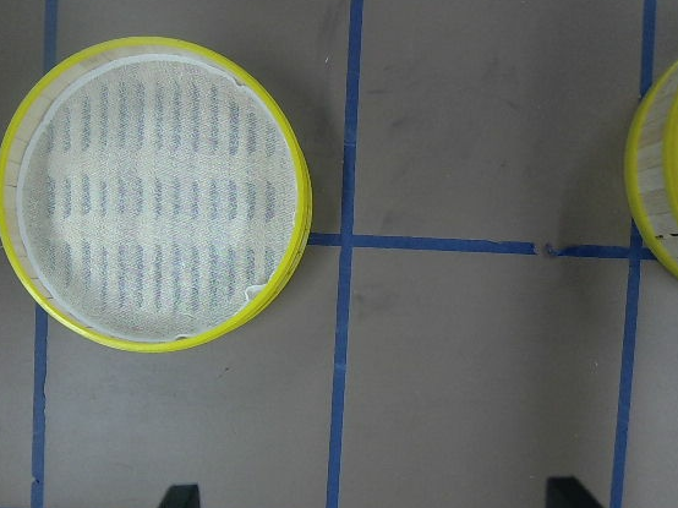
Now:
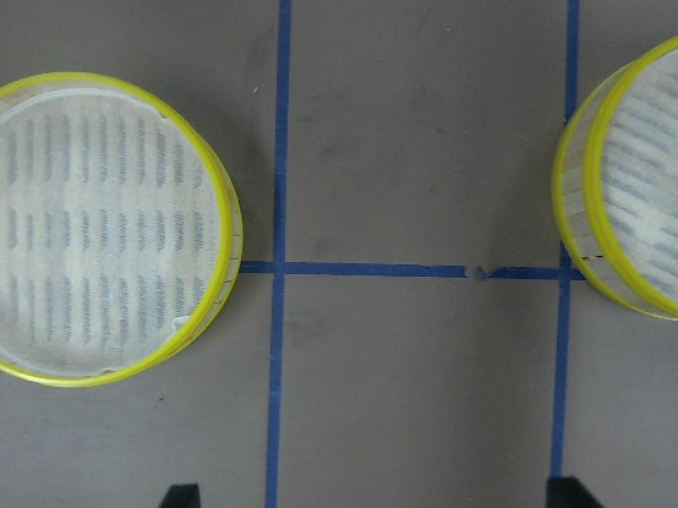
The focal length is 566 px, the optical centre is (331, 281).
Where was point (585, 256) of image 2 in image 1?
[659, 235]
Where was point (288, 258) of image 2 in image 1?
[356, 231]
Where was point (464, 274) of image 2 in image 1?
[533, 251]
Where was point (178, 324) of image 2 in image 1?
[250, 294]
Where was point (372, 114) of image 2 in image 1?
[445, 86]
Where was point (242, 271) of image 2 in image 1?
[311, 242]
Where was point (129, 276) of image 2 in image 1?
[200, 244]
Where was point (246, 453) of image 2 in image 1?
[309, 424]
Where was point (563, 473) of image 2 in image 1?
[626, 454]
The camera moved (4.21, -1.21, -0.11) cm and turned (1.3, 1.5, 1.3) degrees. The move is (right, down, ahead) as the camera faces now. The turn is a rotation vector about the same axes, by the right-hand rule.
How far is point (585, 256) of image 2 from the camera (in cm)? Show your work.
Match in image 1: (659, 235)
Lens distortion: small
Corrected for the turn = (659, 235) rotated by (-1.3, -1.5, -1.3) degrees = (638, 241)
Disparity in x = 638 - 585 = 53 px
Pixels from centre = 638 - 331 = 307 px
Depth = (focal length × move right - pixels from centre × move ahead) / disparity = (566 × 4.21 - 307 × (-0.11)) / 53 = (2382.86 - (-33.77)) / 53 = 2416.63 / 53 = 45.6 cm
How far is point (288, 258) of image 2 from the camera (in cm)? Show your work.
Match in image 1: (356, 231)
Lens distortion: small
Corrected for the turn = (356, 231) rotated by (-1.3, -1.5, -1.3) degrees = (340, 244)
Disparity in x = 340 - 288 = 52 px
Pixels from centre = 340 - 331 = 9 px
Depth = (focal length × move right - pixels from centre × move ahead) / disparity = (566 × 4.21 - 9 × (-0.11)) / 52 = (2382.86 - (-0.99)) / 52 = 2383.85 / 52 = 45.8 cm
